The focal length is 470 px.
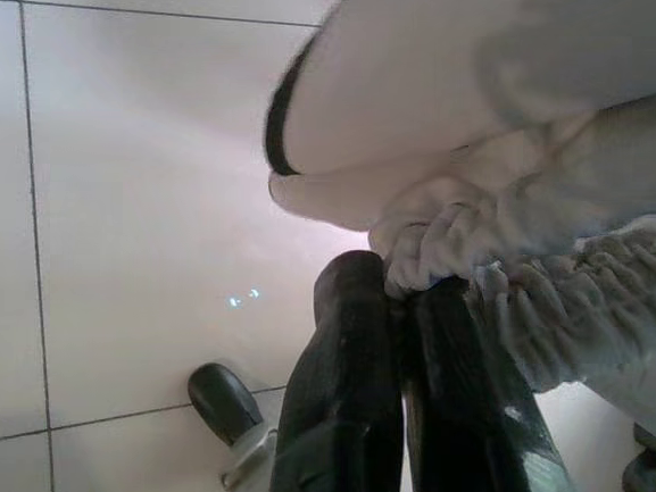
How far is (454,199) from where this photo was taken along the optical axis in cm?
8.0

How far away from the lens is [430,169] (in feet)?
0.275

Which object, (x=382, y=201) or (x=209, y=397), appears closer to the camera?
(x=382, y=201)

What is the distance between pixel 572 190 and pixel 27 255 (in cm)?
67.4

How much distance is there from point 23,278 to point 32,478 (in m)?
0.244

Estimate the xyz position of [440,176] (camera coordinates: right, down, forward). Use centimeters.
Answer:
(2.0, -1.2, 8.2)

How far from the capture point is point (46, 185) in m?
0.610

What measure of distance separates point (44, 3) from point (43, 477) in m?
0.618

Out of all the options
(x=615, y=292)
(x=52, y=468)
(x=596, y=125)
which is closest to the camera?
(x=596, y=125)

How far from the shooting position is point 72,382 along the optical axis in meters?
0.594

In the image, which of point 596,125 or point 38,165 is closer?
point 596,125

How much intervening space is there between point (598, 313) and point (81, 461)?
2.217 ft

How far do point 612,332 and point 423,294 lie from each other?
0.035 m

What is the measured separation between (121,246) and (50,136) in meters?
0.170

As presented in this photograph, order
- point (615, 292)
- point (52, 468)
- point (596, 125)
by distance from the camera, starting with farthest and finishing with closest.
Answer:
point (52, 468), point (615, 292), point (596, 125)

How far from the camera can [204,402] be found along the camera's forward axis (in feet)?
2.016

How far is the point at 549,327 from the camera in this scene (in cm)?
8.2

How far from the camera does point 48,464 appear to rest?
584 millimetres

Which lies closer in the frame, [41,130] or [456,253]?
[456,253]

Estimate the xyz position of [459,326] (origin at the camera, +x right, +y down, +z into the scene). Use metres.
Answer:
(0.019, 0.012, 0.067)

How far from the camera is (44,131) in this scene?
24.26 inches

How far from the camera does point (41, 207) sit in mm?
606

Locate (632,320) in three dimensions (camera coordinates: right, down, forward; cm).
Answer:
(5.4, 1.3, 7.9)
